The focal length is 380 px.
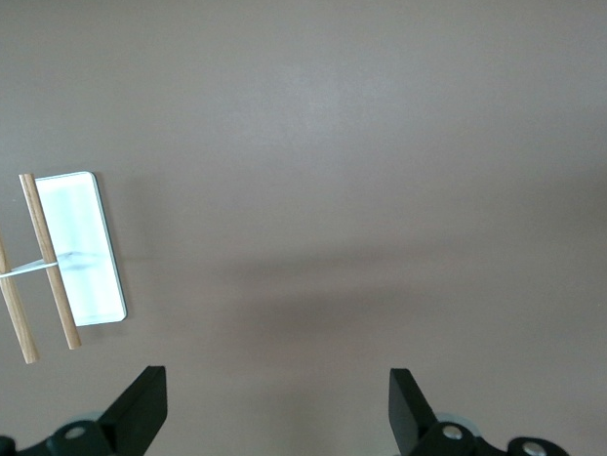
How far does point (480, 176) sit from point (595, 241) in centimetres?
21.2

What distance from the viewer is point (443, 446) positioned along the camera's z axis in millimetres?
97

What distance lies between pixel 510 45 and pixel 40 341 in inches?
35.70

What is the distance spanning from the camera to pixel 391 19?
1.772ft

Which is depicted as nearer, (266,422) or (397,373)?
(397,373)

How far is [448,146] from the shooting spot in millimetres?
570

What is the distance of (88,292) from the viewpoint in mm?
644

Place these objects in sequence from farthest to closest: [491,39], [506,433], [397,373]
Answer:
[506,433] > [491,39] > [397,373]

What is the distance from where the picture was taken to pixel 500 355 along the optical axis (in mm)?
630

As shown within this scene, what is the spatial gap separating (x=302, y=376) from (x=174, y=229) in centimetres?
33.2

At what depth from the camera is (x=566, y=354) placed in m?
0.623

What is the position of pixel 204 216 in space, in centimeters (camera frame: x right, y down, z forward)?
(-16.0, -1.9, 61.0)

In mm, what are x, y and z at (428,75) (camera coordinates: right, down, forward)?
(183, -222, 552)

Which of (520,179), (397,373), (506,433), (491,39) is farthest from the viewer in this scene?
(506,433)

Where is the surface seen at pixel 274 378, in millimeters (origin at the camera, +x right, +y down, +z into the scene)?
(-51, 264, 659)

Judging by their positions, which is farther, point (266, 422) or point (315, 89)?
point (266, 422)

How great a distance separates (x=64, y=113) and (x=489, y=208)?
0.679 m

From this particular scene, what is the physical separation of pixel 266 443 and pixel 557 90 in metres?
0.752

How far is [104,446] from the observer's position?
9.7cm

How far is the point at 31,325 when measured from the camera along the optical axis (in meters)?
0.664

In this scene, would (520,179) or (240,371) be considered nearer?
(520,179)

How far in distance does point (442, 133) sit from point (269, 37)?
0.292 metres

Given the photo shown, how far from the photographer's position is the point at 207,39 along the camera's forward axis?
558 millimetres
